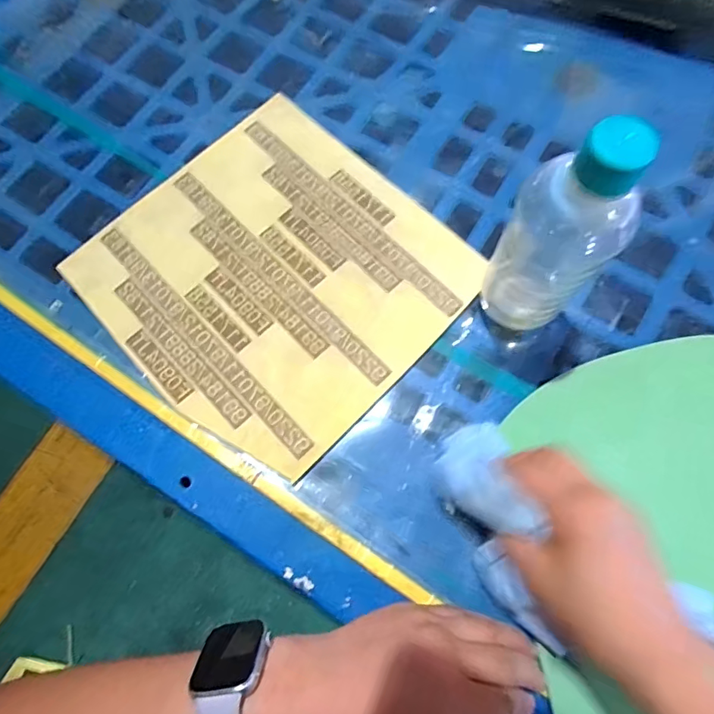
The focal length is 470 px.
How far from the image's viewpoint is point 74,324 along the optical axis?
0.381 metres

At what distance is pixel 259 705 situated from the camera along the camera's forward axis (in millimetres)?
233

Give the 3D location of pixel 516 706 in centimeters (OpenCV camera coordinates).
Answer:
(8.9, 19.5, 26.4)

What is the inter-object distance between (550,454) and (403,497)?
0.107m

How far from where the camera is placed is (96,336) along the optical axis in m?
0.373

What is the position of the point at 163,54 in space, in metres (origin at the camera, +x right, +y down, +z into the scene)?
(-0.190, -0.298, 0.465)

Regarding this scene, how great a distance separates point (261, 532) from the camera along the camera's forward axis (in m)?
0.335

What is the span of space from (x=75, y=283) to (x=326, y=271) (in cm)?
20.5

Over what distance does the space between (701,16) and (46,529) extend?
3.001 feet

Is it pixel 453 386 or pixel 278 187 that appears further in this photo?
pixel 278 187

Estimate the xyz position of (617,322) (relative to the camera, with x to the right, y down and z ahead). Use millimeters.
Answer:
(203, -27, 367)

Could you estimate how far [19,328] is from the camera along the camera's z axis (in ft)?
1.259

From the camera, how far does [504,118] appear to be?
430 millimetres

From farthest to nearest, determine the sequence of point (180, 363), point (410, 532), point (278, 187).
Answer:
point (278, 187)
point (180, 363)
point (410, 532)

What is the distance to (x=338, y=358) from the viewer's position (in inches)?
14.35

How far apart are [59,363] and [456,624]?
34.2cm

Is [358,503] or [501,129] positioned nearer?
[358,503]

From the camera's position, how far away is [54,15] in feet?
1.529

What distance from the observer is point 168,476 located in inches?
13.63

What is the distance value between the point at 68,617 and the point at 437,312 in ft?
1.944

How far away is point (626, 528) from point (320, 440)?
0.645 ft

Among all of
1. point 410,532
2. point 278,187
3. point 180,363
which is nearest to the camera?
point 410,532
